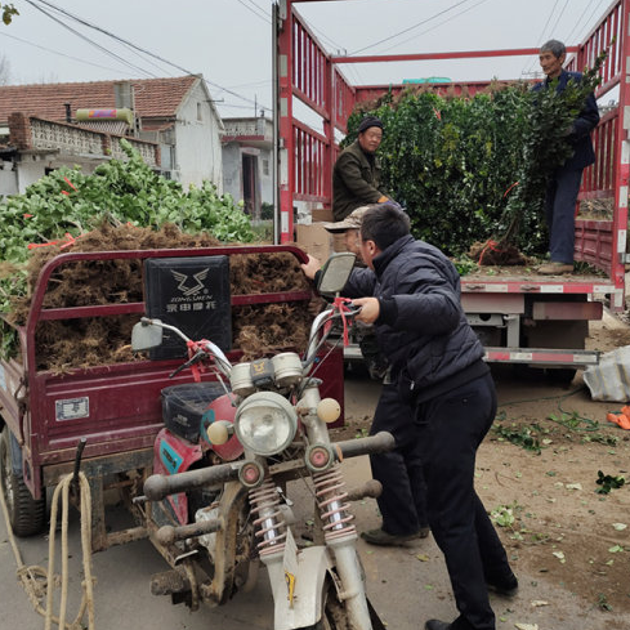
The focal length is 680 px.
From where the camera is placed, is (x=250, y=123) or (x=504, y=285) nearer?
(x=504, y=285)

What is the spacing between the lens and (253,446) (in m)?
2.21

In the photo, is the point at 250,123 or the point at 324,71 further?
the point at 250,123

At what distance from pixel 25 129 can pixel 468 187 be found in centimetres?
1527

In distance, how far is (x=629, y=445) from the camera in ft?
17.0

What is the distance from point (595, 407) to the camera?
6.03 metres

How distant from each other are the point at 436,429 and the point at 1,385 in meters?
2.35

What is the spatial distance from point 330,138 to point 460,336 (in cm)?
570

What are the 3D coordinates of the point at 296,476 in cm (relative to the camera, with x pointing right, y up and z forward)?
(-7, -59, 253)

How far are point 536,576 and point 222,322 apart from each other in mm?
1994

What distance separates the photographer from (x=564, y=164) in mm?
5917

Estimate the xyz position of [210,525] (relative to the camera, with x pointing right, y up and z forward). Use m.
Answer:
(-0.37, -0.74, 2.45)

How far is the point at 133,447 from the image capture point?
10.5 ft

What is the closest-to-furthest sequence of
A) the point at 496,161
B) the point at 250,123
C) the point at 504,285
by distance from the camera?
1. the point at 504,285
2. the point at 496,161
3. the point at 250,123

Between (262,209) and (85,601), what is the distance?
3962cm

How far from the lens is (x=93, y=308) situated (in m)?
3.11

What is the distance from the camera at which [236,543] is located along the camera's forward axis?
103 inches

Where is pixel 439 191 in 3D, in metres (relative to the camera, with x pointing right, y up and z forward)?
(1.34, 1.33, 7.32)

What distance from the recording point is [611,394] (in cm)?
612

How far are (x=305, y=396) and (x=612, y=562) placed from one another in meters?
2.14

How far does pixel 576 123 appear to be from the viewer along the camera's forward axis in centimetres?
574

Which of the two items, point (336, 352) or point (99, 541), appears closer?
point (99, 541)

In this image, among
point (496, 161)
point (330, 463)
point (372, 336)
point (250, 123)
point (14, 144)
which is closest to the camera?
point (330, 463)
